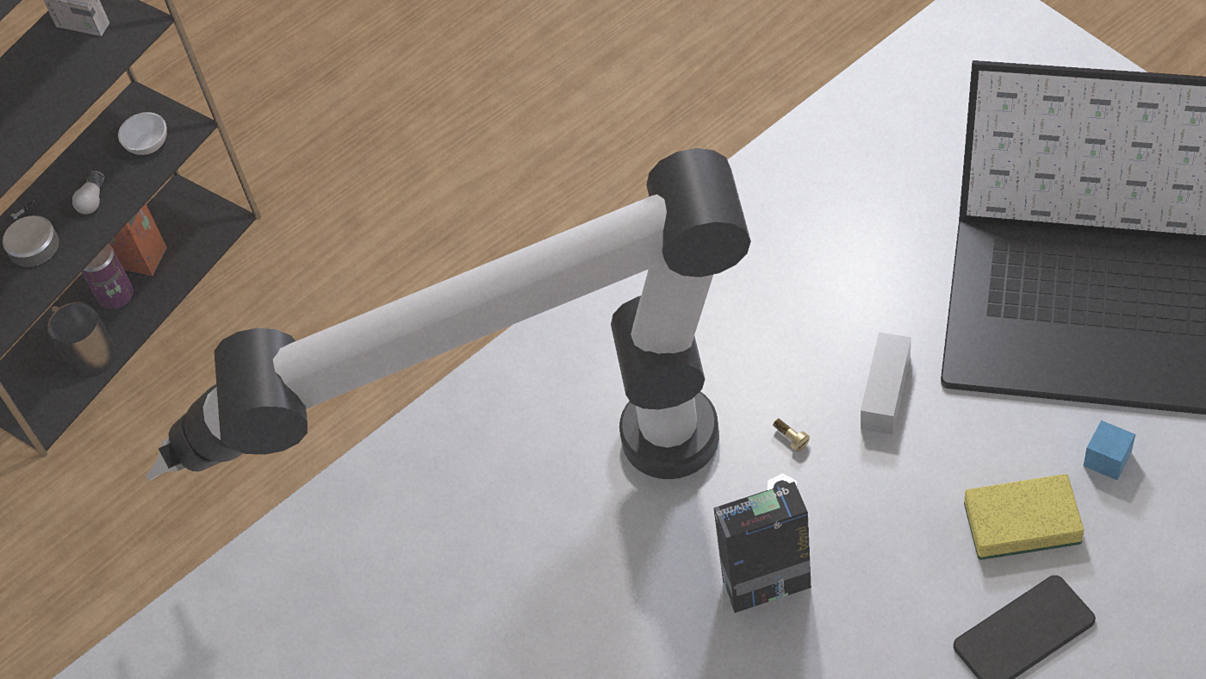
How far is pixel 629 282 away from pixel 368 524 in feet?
1.424

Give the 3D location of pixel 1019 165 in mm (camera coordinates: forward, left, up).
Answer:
(2318, -486, 203)

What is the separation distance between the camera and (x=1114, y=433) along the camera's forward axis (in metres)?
2.166

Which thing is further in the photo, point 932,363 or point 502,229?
point 502,229

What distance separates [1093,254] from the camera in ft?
7.651

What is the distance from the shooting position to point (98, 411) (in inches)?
133.83

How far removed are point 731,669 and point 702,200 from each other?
52.9 cm

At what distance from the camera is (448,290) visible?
1.919m

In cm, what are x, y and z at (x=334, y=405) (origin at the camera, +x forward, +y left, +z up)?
(335.4, 45.3, -11.1)

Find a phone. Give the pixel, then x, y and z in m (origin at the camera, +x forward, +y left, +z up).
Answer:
(1024, 631), at (2.083, -0.442, -0.306)

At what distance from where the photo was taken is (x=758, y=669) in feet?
6.889

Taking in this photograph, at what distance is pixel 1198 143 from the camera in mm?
2251

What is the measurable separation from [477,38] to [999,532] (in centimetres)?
195.2

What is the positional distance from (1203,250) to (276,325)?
67.29 inches

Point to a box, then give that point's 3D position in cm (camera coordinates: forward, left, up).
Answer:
(764, 546), at (203.7, -16.6, -21.3)

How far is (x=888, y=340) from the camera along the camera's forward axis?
2.264 metres

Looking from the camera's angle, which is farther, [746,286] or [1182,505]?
[746,286]

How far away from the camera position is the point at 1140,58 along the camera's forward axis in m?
3.586

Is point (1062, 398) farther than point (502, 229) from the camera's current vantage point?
No
